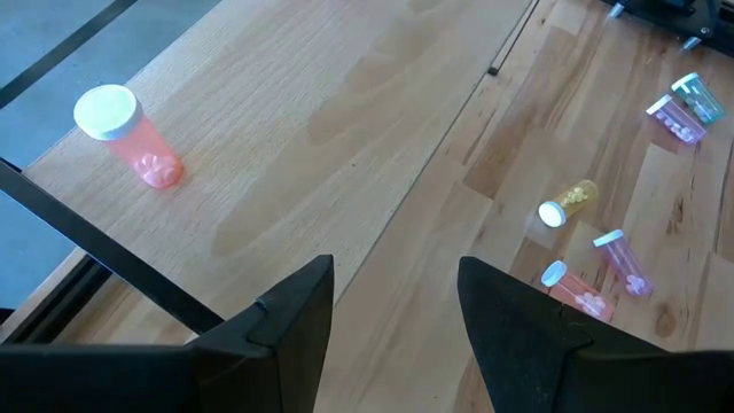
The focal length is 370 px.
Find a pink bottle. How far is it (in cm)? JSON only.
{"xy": [110, 118], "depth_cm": 16.3}
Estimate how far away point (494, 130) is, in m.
0.425
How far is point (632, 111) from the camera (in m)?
0.450
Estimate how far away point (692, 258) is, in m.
0.381
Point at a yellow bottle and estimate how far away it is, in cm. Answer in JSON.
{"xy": [556, 210], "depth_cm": 37.0}
